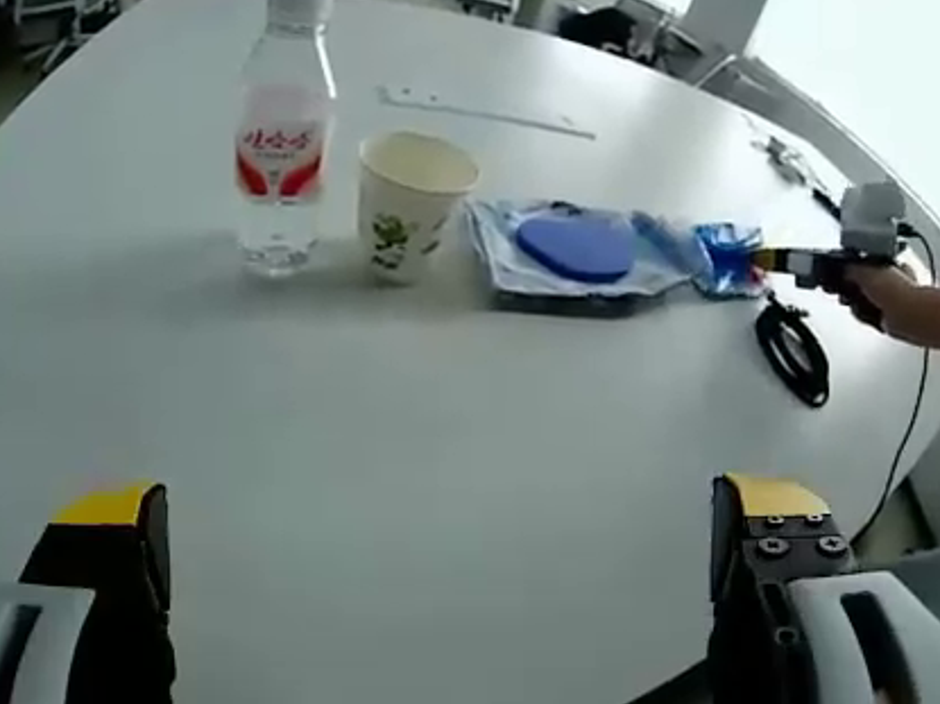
Whats the length of the paper cup at (420, 200)
(a) 0.048m
(b) 0.087m
(c) 0.155m
(d) 0.027m
b
Quick check: width of the paper cup at (420, 200)?
(a) 0.210m
(b) 0.055m
(c) 0.410m
(d) 0.108m
b
So how far away from us is the paper cup at (420, 200) in this picture?
(a) 0.415m
(b) 0.263m
(c) 0.655m
b
Estimate how far from the lens the blue disc at (583, 247) is.
(a) 0.375m
(b) 0.216m
a
